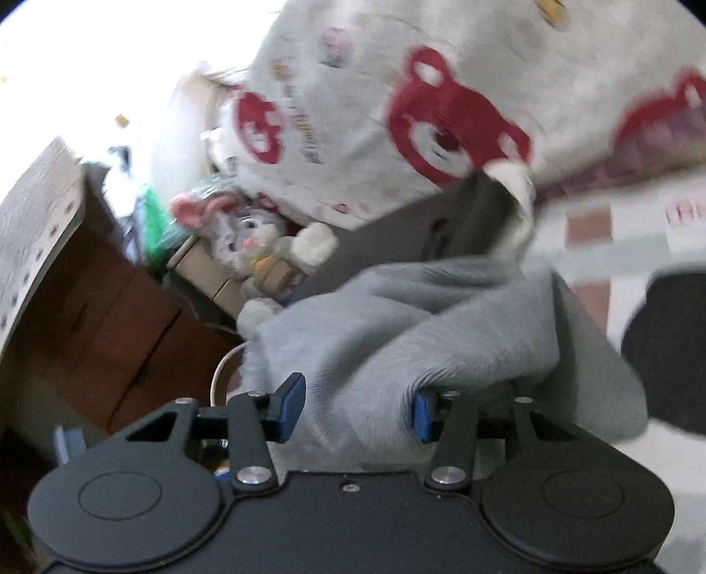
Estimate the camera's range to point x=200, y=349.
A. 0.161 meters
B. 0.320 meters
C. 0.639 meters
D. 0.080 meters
C.
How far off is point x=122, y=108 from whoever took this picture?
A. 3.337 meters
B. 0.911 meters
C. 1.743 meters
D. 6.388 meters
B.
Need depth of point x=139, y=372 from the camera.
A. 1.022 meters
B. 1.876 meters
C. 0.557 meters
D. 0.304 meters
C.
